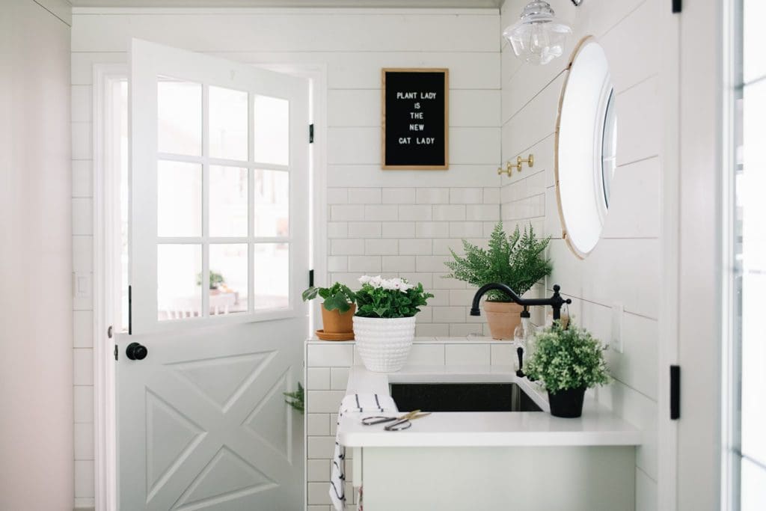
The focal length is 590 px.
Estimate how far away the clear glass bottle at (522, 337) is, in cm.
185.4
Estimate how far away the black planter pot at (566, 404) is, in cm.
150.9
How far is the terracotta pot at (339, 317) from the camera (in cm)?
222.5
